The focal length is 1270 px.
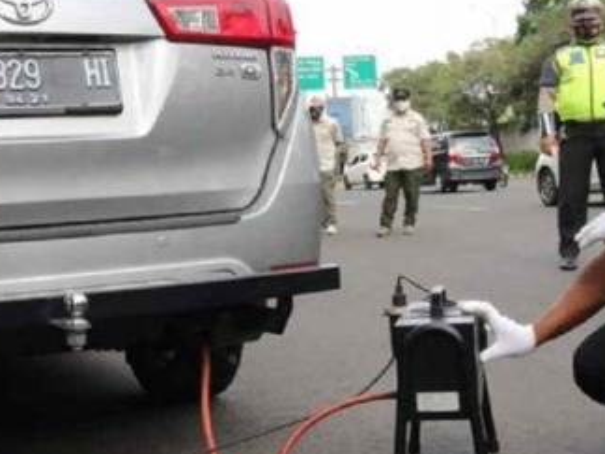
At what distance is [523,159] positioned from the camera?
46.7 metres

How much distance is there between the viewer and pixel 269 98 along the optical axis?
3.36 metres

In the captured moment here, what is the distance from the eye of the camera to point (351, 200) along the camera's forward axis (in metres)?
25.8

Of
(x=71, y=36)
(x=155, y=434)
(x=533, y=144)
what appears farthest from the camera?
(x=533, y=144)

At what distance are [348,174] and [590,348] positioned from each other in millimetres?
39978

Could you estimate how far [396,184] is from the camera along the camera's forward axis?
1328 cm

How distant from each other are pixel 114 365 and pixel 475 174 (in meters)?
24.9

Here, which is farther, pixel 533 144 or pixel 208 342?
pixel 533 144

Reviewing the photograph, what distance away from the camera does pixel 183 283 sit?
3.10 metres

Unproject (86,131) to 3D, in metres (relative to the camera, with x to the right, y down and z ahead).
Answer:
(-0.52, -0.23, 3.04)

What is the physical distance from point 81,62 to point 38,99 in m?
0.15

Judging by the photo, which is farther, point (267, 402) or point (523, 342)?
point (267, 402)

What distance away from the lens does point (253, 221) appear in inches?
129

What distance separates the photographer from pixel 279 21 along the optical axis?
3406 millimetres

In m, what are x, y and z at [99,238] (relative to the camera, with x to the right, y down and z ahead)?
(-0.49, 0.03, 3.05)

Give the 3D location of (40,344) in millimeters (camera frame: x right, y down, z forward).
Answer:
(-620, 278, 3007)

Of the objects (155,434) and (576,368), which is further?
(155,434)

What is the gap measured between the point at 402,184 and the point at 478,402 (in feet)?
33.5

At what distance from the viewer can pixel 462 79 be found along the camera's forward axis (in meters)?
61.1

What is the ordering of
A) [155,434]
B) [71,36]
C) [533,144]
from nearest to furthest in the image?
1. [71,36]
2. [155,434]
3. [533,144]

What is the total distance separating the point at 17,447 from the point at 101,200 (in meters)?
1.14

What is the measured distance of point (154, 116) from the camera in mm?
3141

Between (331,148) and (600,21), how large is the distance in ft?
23.8
